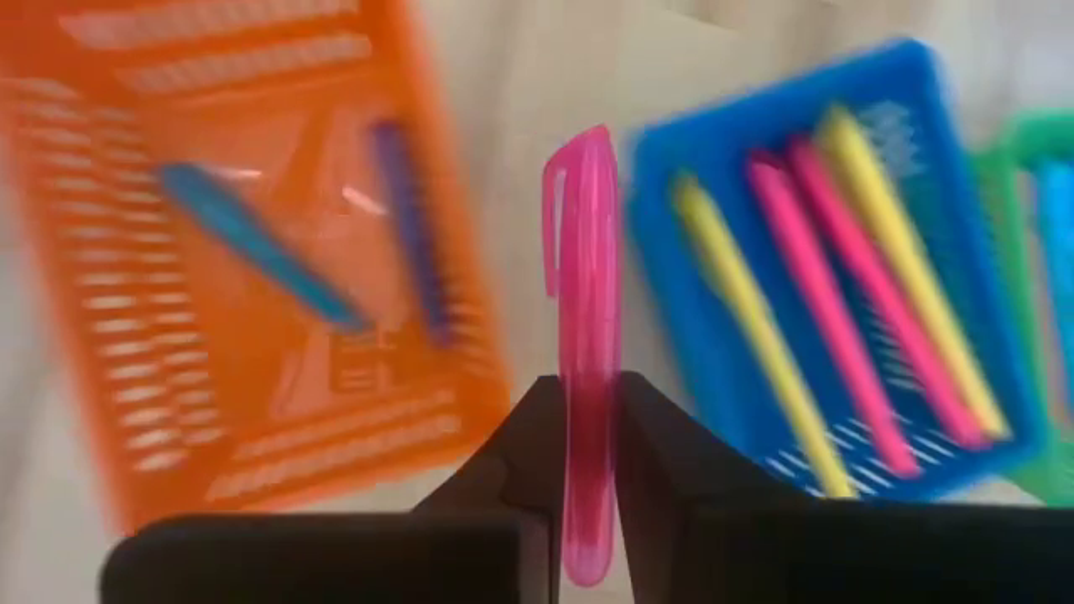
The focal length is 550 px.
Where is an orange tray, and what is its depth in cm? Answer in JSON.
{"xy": [255, 410], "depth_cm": 19.6}
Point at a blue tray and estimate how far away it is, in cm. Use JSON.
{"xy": [885, 83], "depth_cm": 18.8}
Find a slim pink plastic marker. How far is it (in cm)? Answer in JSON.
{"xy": [579, 168], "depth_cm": 10.6}
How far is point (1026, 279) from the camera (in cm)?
19.1
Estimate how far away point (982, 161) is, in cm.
19.8
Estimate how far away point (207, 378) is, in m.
0.188
